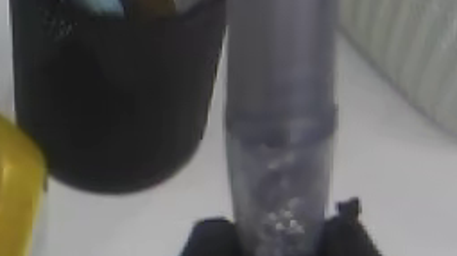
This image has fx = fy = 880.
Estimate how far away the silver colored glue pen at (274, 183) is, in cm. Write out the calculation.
Real size ≈ 1.1 cm
Edges: (232, 183), (329, 185)
Size in the image = √((329 - 232)² + (185 - 183)²) = 97 px
Distance = focal length · real size / size in the image = 880 · 1.1 / 97 = 10.0 cm
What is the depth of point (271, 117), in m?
0.099
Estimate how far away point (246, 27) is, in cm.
9.9
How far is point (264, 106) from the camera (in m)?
0.099
